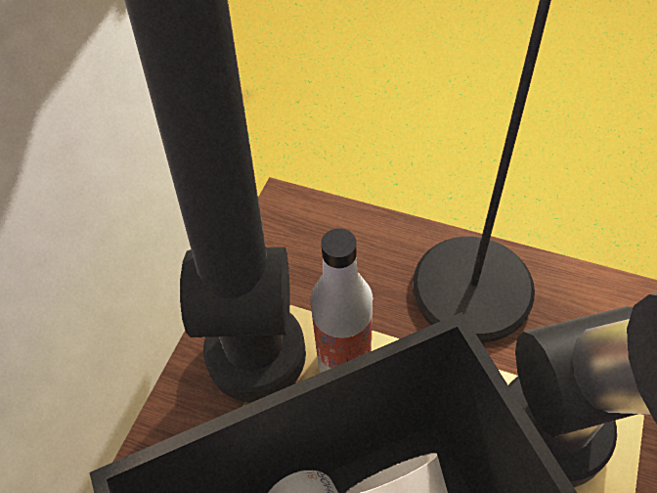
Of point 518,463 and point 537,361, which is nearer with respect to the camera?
point 518,463

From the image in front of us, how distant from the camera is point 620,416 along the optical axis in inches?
21.48

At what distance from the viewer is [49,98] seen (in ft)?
2.144

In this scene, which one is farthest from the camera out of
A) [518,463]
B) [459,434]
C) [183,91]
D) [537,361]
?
[459,434]

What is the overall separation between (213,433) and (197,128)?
219 mm

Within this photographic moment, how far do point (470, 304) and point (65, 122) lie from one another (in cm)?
47.7

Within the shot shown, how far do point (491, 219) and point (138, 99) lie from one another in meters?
0.431

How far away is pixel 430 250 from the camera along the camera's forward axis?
0.818 m

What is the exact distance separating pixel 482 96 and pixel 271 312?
62.25 inches

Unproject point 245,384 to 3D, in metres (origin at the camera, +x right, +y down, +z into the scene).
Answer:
(-0.086, 0.145, 0.708)

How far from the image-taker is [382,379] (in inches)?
21.59

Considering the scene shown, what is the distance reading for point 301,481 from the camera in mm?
556

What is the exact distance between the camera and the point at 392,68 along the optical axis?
2.097 metres

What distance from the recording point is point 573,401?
526 mm

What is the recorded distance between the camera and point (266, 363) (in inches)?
28.11

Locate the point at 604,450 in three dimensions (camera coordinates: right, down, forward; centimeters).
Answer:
(27.2, 20.1, 65.1)
